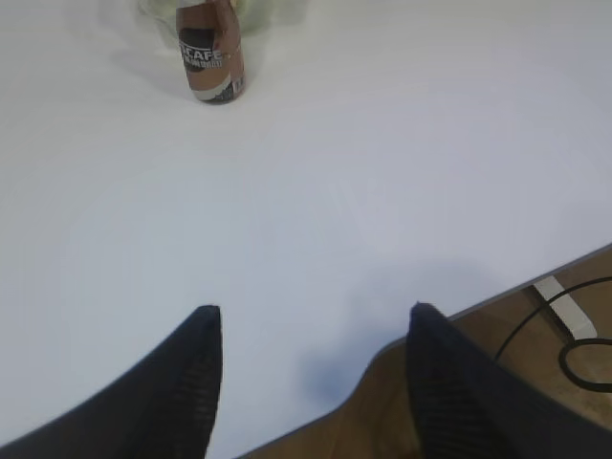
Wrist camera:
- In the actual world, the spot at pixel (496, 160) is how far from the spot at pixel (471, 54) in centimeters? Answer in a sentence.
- Taking depth into account, the spot at pixel (496, 160) and the spot at pixel (471, 54) are 15.9 centimetres apart.
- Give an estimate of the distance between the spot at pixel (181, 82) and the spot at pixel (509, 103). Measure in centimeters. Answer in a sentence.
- As the crow flies, the spot at pixel (181, 82) to the spot at pixel (509, 103) is 34.5 centimetres.
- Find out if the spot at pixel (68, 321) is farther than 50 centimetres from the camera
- No.
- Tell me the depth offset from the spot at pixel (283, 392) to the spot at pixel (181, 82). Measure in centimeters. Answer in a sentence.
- The depth offset of the spot at pixel (181, 82) relative to the spot at pixel (283, 392) is 17.7 centimetres.
